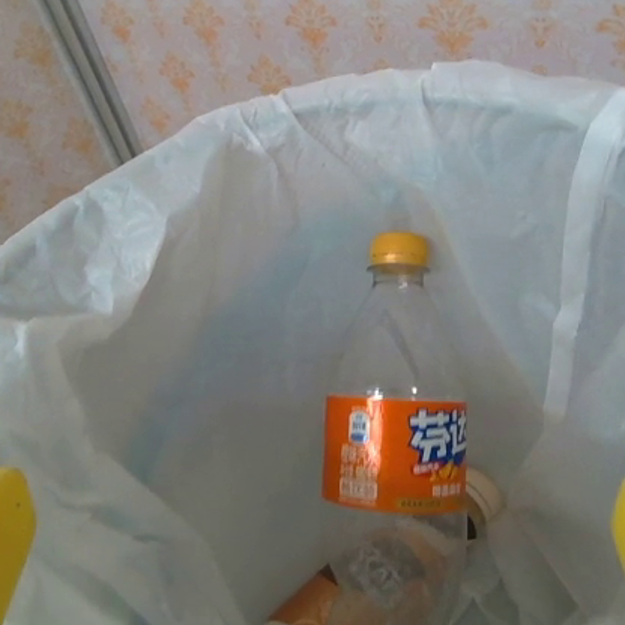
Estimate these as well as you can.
### Would you say the white bag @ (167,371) is left or right of the gripper? Use a full sentence.
The white bag lies to the gripper's left.

### What lateral correction lines the TCP up with the orange-labelled bottle in inches? Use a full sentence.
The TCP must translate sideways to align with the orange-labelled bottle, by 1.3 inches right.

### Going 3 inches along the direction the fingers point: short of the orange-labelled bottle still?
yes

### How far does the arm still need to advance before the fingertips are even with the white bag in inches? Use a full sentence.
Moving straight along its axis, the tool tip reaches the level of the white bag after 6.6 inches.

